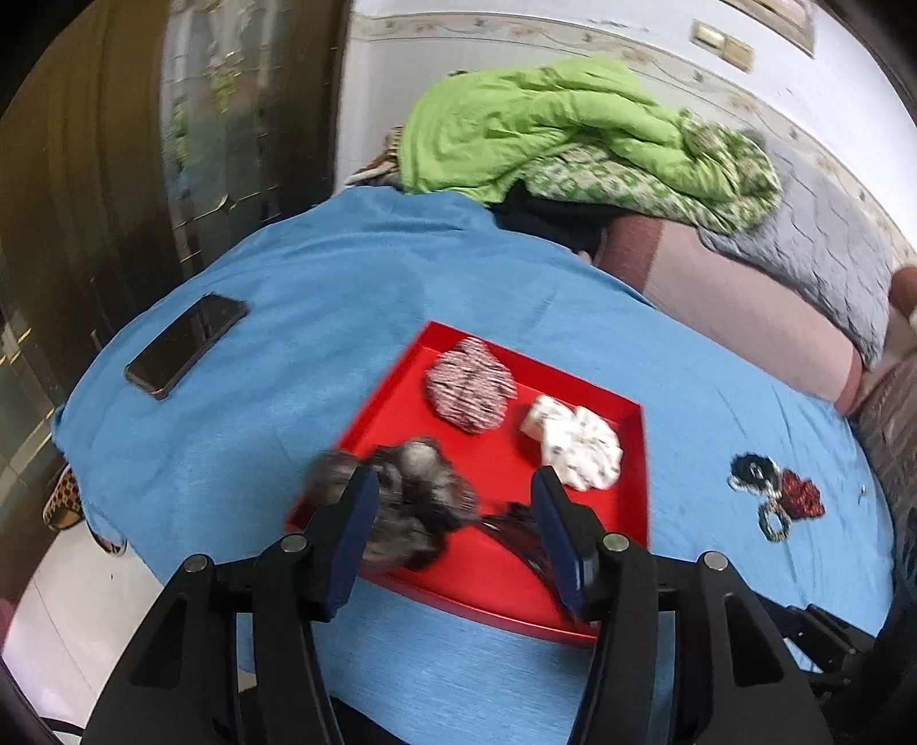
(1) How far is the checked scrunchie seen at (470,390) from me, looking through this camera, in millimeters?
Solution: ~289 millimeters
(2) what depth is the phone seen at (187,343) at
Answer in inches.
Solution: ~12 inches
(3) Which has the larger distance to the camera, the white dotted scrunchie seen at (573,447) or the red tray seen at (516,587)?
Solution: The white dotted scrunchie
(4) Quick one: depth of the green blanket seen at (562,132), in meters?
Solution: ~0.56 meters
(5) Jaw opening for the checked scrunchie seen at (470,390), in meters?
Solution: ~0.08 meters
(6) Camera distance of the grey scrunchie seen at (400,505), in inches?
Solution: ~7 inches
